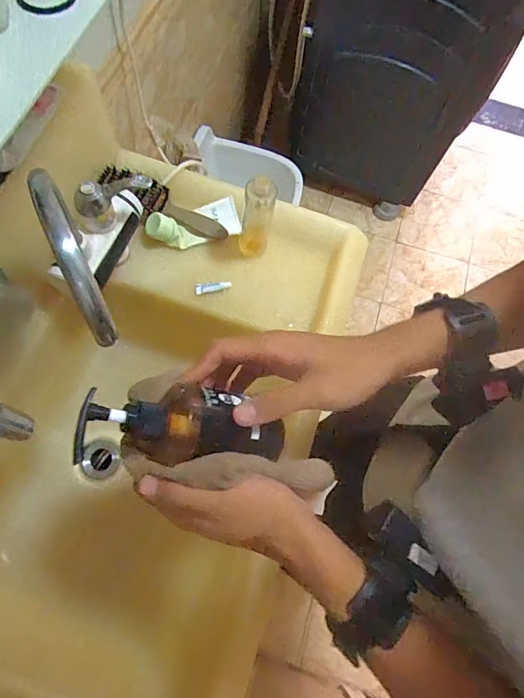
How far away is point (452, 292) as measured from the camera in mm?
1630

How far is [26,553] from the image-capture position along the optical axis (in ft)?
1.896

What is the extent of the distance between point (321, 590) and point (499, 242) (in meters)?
1.776

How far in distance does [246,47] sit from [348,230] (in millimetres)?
1101

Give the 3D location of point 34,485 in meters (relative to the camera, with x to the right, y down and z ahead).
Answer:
(-0.335, 0.200, 0.630)

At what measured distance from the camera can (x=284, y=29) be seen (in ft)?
4.818

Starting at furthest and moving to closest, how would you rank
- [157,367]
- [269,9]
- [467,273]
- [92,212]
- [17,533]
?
[467,273]
[269,9]
[157,367]
[17,533]
[92,212]

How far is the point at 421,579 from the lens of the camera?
1.041 ft

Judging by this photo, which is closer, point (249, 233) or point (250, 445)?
point (250, 445)

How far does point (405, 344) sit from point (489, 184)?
1.809m

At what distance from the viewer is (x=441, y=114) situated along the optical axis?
133.2 cm

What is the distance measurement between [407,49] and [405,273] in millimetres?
724

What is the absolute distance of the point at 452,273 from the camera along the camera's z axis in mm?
1651

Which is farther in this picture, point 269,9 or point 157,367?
point 269,9

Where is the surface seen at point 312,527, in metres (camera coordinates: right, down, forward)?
(0.035, 0.125, 0.310)

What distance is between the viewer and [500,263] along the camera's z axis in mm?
1677

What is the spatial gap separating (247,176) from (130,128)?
52.0 centimetres

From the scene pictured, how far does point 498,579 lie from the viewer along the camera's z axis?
0.898ft

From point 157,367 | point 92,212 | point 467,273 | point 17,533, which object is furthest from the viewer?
point 467,273

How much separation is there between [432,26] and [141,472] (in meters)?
1.294

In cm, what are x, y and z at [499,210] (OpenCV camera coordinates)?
(95.3, -55.7, 177.5)

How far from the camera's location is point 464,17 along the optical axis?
1044 millimetres

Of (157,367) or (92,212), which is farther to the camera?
(157,367)
